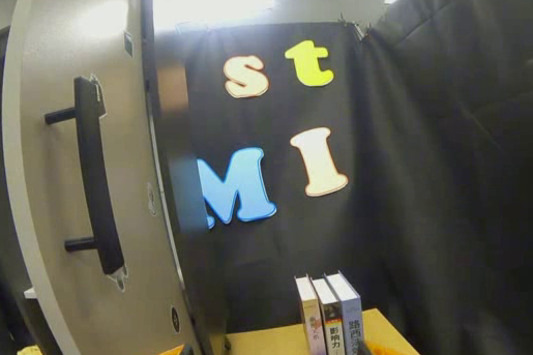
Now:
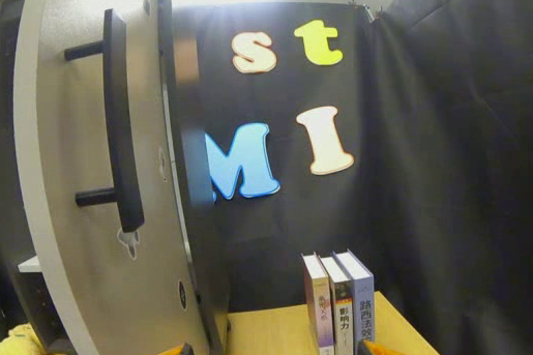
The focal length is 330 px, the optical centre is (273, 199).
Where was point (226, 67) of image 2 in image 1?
[218, 93]
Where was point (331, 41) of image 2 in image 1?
[322, 61]
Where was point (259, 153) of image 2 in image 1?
[254, 177]
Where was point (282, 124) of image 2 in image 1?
[275, 148]
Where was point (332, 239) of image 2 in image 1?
[329, 259]
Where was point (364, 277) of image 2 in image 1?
[352, 298]
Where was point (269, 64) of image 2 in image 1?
[261, 88]
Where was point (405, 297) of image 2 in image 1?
[405, 313]
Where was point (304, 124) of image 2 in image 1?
[298, 147]
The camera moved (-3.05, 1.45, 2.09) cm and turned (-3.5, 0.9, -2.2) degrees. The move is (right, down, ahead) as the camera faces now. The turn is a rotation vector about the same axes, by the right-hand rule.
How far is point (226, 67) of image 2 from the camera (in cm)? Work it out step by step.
Match in image 1: (218, 93)
Lens distortion: too large to triangulate
Depth by eye ≈ 111.6 cm
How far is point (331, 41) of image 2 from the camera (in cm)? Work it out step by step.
Match in image 1: (322, 61)
Lens distortion: too large to triangulate
Depth by eye ≈ 119.2 cm
